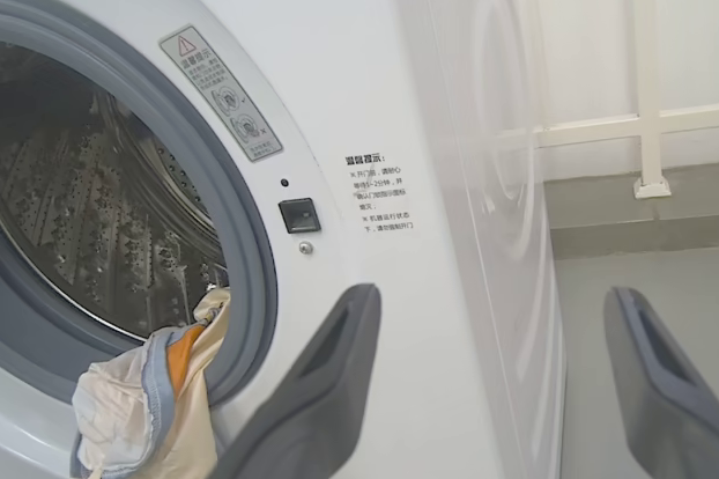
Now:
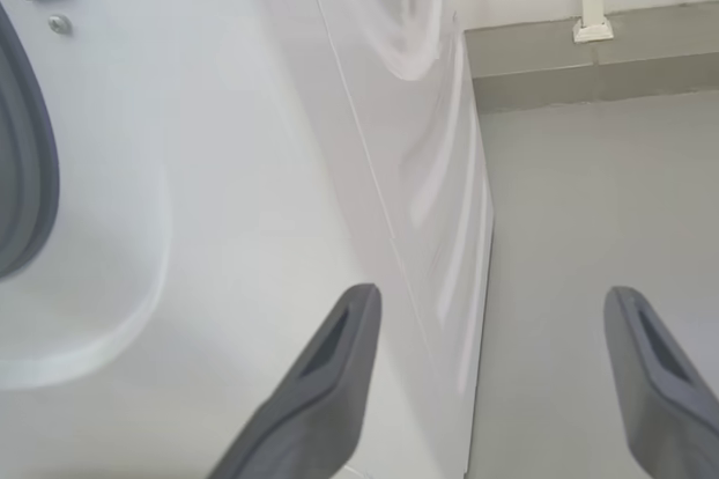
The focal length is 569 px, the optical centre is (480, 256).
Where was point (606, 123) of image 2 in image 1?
[668, 270]
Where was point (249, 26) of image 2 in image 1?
[442, 261]
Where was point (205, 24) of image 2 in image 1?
[413, 259]
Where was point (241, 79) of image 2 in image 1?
[430, 291]
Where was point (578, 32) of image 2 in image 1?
[638, 190]
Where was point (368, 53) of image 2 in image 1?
[497, 254]
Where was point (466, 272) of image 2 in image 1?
[550, 413]
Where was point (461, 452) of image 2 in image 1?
out of view
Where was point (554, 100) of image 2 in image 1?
[619, 248]
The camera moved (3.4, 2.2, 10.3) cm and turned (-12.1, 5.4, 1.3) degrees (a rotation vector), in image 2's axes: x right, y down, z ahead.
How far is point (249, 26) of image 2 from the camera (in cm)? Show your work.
Same point in image 1: (442, 261)
Lens distortion: small
With the camera's turn undone = (442, 261) rotated by (12.1, -5.4, -1.3) degrees = (385, 140)
Parallax in x = 385 - 249 = 136 px
Pixels from centre = 385 - 480 = -95 px
Depth = (focal length * move right - pixels from centre * move ahead) / parallax = (569 * 3.4 - (-95) * 10.3) / 136 = (1934.6 - (-978.5)) / 136 = 2913.1 / 136 = 21.4 cm
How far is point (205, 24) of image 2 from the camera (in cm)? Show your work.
Same point in image 1: (413, 259)
Lens distortion: small
With the camera's turn undone = (413, 259) rotated by (12.1, -5.4, -1.3) degrees = (354, 138)
Parallax in x = 354 - 205 = 149 px
Pixels from centre = 354 - 480 = -126 px
Depth = (focal length * move right - pixels from centre * move ahead) / parallax = (569 * 3.4 - (-126) * 10.3) / 149 = (1934.6 - (-1297.8)) / 149 = 3232.4 / 149 = 21.7 cm
